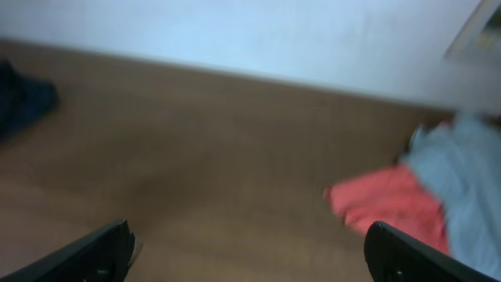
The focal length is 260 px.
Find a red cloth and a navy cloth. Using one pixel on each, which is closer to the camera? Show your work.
Red cloth: at (385, 197), depth ≈ 45.0 cm
Navy cloth: at (28, 95), depth ≈ 53.5 cm
Comparison: 45.0 < 53.5
Closer to the camera: red cloth
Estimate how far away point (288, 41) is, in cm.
60.4
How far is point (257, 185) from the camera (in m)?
0.458
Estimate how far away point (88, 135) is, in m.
0.512
